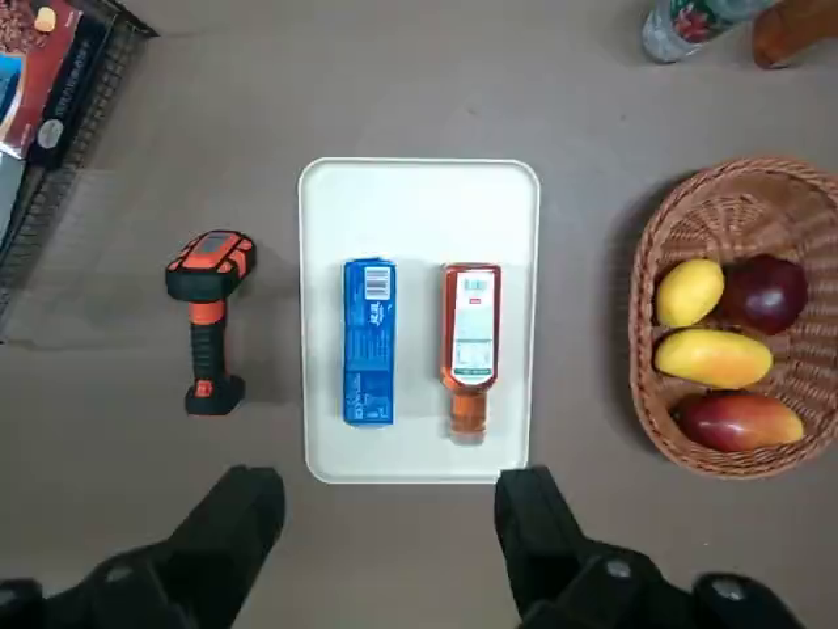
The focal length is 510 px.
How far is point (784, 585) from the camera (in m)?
0.65
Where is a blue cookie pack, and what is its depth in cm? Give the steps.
Pixel: (371, 343)
Edges: (369, 258), (369, 423)
Size in pixels = 423 − 258 = 165 px
Real size ≈ 17.7 cm
Depth = focal length × real size / size in pixels = 510 × 17.7 / 165 = 54.7 cm
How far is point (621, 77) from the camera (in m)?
0.55
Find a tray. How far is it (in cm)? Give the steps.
Pixel: (420, 182)
Edges: (419, 159), (419, 484)
Size in pixels = 484 − 159 = 325 px
Real size ≈ 38.3 cm
Depth = focal length × real size / size in pixels = 510 × 38.3 / 325 = 60.1 cm
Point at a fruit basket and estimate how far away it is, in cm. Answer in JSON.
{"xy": [655, 393], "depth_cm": 57.3}
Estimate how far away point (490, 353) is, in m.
0.54
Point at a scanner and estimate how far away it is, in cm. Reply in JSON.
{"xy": [210, 320], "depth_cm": 49.2}
